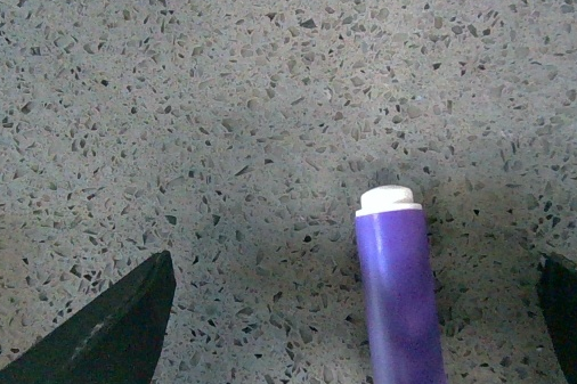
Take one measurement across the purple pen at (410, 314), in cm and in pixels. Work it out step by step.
Real size ≈ 1.5 cm
Edge pixels: (366, 321), (437, 311)
Size in pixels = √((437 − 366)² + (321 − 311)²) = 72 px
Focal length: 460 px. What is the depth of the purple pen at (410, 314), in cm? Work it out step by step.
Depth = focal length × real size ÷ size in pixels = 460 × 1.5 ÷ 72 = 9.6 cm
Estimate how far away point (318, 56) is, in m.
0.118
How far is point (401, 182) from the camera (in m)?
0.109
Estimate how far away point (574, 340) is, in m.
0.091
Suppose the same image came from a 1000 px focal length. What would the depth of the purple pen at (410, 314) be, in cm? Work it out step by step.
Depth = focal length × real size ÷ size in pixels = 1000 × 1.5 ÷ 72 = 20.8 cm
